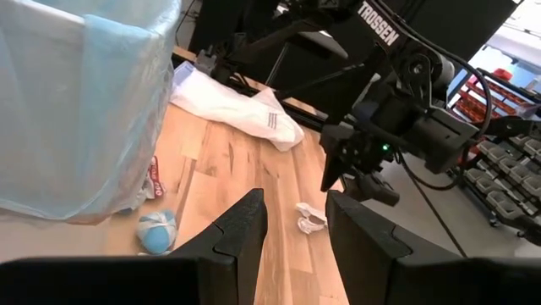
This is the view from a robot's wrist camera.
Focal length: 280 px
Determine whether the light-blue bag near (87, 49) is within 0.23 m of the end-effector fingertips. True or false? true
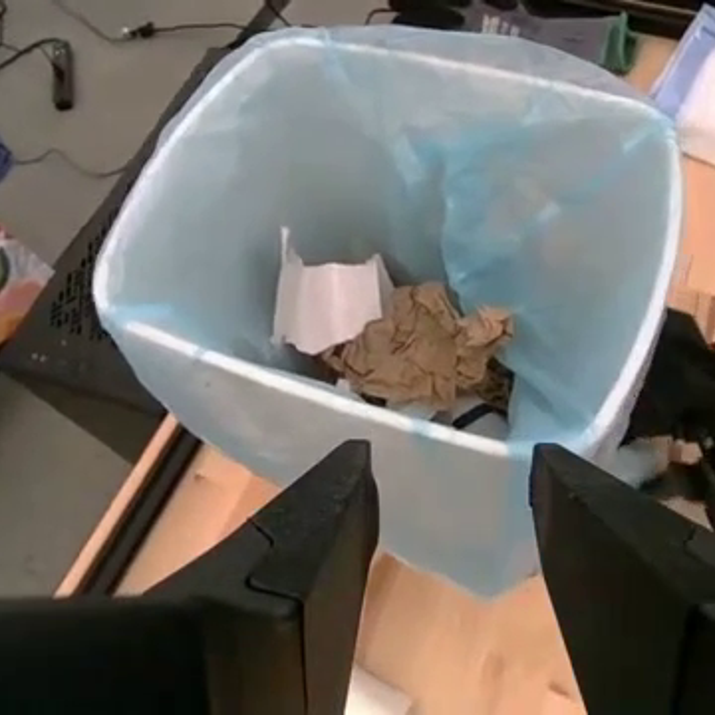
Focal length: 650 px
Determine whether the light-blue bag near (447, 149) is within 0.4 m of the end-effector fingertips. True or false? true
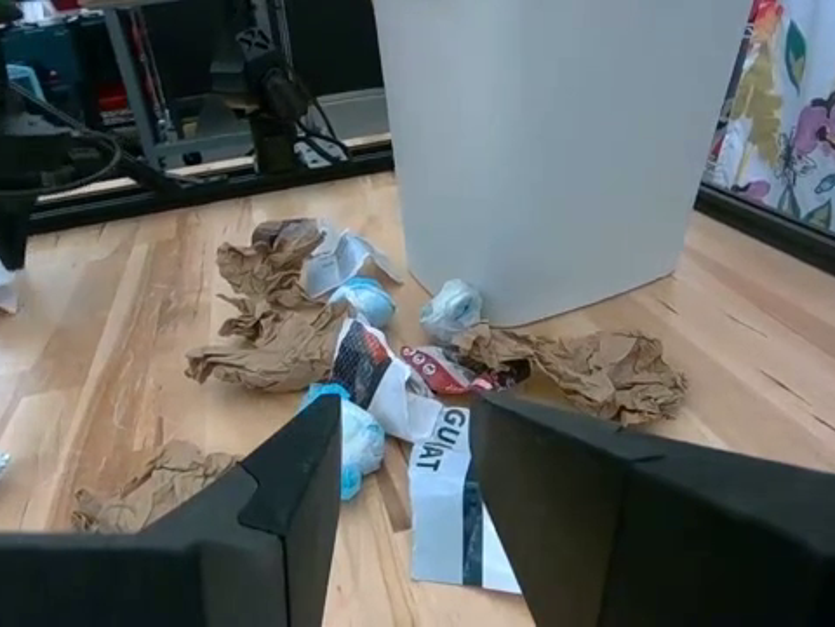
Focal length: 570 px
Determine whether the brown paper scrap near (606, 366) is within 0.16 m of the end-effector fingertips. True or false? false
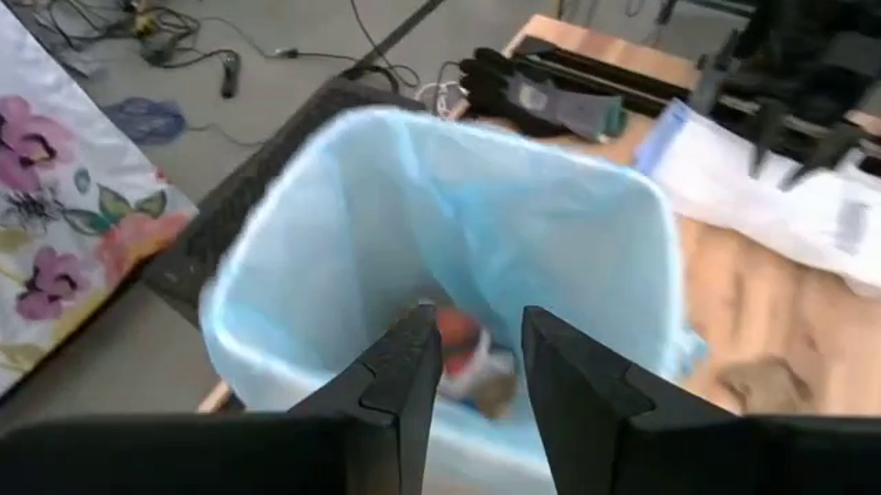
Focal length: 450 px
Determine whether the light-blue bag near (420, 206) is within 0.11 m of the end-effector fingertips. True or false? false
